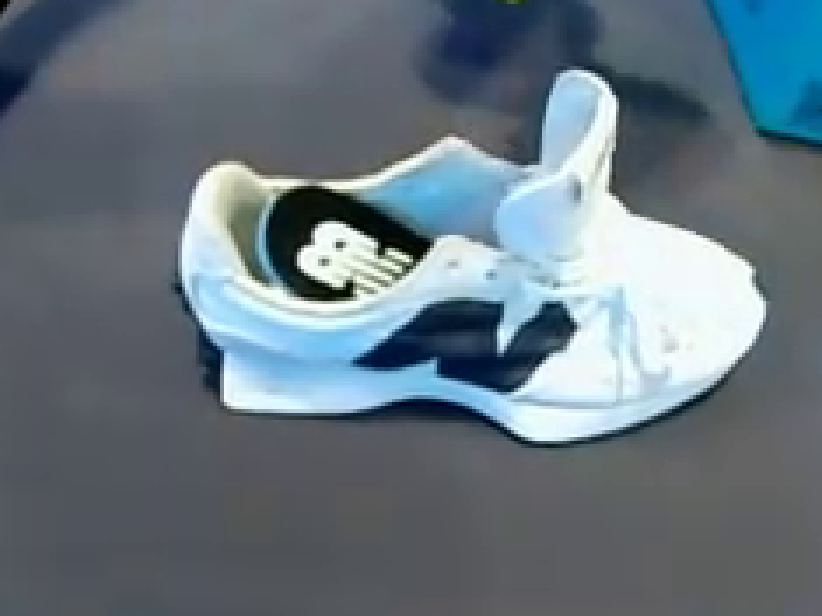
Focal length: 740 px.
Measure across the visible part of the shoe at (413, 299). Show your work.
Real span ≈ 23.4 cm
Endpoints: (216, 352), (676, 231)
Apparent span = √((676 - 216)² + (352 - 231)²) = 476 px
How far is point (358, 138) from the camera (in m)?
0.456
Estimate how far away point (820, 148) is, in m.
0.487
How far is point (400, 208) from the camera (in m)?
0.336
